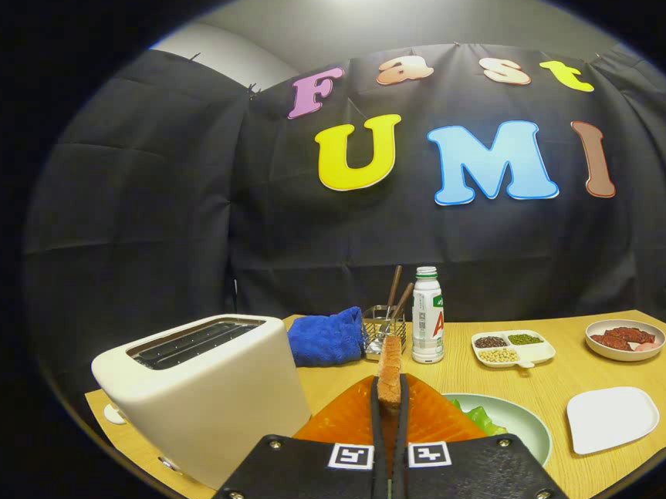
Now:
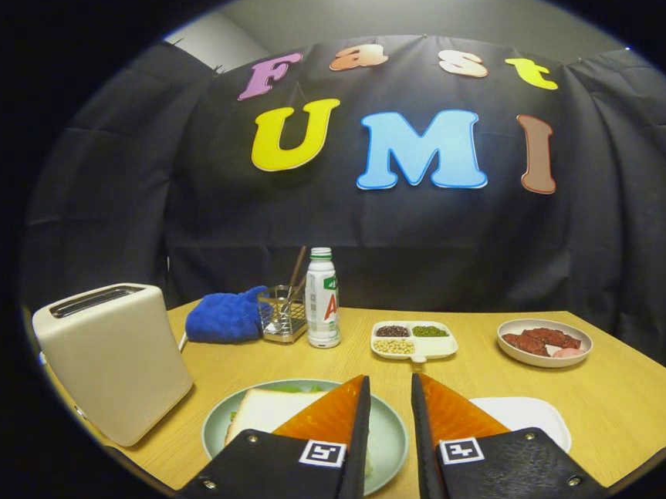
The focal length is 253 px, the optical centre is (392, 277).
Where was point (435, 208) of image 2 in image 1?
[513, 220]
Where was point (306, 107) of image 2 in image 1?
[367, 124]
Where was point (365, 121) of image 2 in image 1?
[431, 136]
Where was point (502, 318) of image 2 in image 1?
[585, 321]
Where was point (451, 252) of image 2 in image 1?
[533, 261]
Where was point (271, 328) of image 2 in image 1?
[373, 347]
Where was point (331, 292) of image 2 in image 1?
[439, 310]
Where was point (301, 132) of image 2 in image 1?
[368, 149]
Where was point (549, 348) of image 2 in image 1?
[630, 344]
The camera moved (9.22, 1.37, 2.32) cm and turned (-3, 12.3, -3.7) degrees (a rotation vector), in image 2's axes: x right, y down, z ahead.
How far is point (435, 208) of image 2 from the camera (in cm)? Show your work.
Match in image 1: (513, 220)
Lens distortion: too large to triangulate
Depth by eye ≈ 63.6 cm
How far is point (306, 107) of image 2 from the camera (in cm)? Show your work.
Match in image 1: (367, 124)
Lens distortion: too large to triangulate
Depth by eye ≈ 61.3 cm
